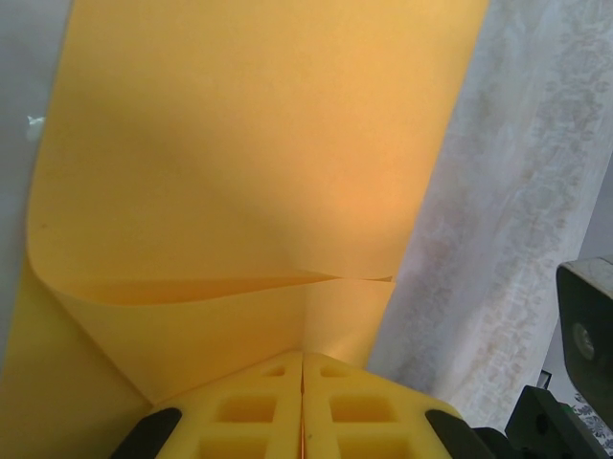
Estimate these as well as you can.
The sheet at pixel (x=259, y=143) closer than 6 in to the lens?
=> Yes.
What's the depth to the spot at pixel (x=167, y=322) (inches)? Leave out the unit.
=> 2.5
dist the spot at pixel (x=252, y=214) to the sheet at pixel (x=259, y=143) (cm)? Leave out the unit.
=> 1.3
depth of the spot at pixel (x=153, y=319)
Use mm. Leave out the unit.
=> 61
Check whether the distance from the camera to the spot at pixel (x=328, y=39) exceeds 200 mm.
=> No.
